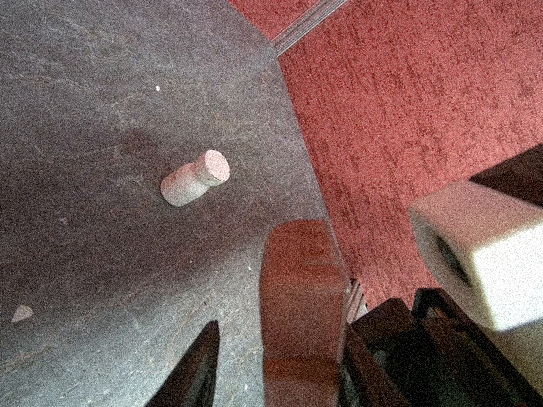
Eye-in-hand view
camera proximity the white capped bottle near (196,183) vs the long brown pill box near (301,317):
long brown pill box
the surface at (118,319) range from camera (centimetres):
18.4
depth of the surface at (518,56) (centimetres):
47.0
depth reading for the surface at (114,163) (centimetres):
21.9
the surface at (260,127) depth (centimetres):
47.2
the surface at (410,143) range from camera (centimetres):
58.7
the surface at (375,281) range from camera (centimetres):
67.1
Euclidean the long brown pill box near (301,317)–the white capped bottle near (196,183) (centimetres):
19.1
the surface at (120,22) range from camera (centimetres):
27.0
